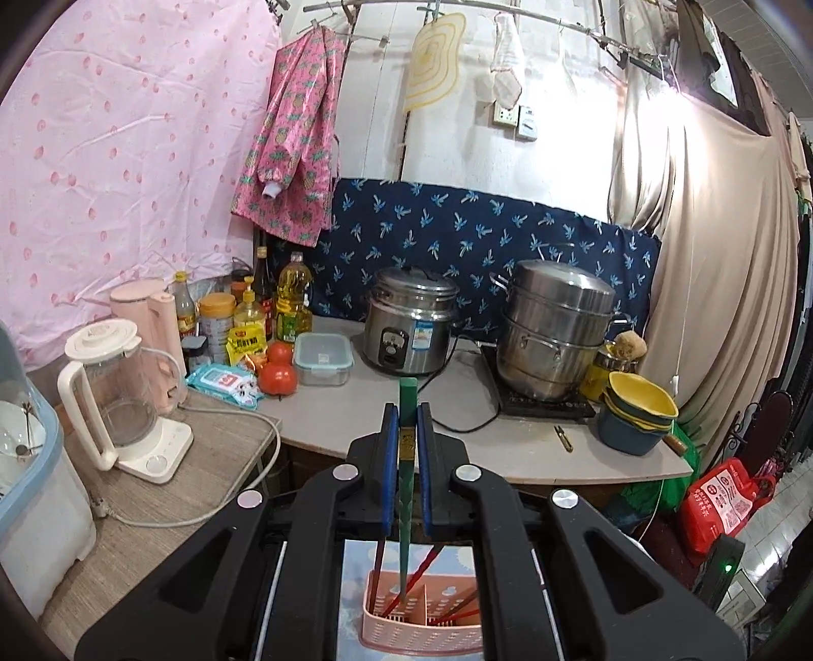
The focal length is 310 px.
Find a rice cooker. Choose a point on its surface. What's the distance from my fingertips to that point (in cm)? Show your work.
Where the fingertips would meet: pixel (406, 411), depth ≈ 13.1 cm
Rice cooker: pixel (412, 326), depth ≈ 77.4 cm
Forward = object depth - fingertip depth = 77.4 - 13.1 = 64.3 cm
Right of the fingertips ≈ 1.3 cm
Down from the fingertips ≈ -4.4 cm
Straight-line distance = √(forward² + right² + down²) = √(64.3² + 1.3² + (-4.4)²) = 64.5 cm
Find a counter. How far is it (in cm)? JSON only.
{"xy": [508, 448], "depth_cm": 61.8}
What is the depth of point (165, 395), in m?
0.47
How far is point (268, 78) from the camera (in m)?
0.68
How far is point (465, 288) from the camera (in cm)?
104.0
